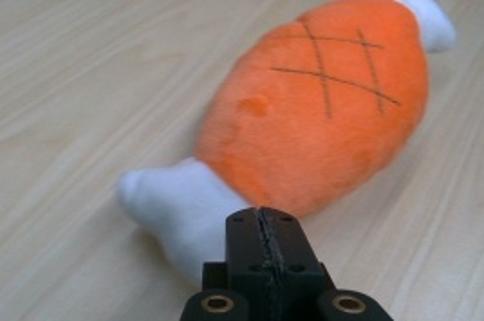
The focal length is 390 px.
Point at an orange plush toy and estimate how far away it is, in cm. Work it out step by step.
Position in the image: (318, 105)
Opposite edges: (240, 60), (353, 189)
Size in pixels = sqrt((353 - 240)**2 + (189 - 60)**2) = 171 px
Real size ~ 6.9 cm
Depth = focal length * real size / size in pixels = 390 * 6.9 / 171 = 15.7 cm
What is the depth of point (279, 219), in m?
0.102
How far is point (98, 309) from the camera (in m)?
0.146
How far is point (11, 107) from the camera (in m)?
0.187
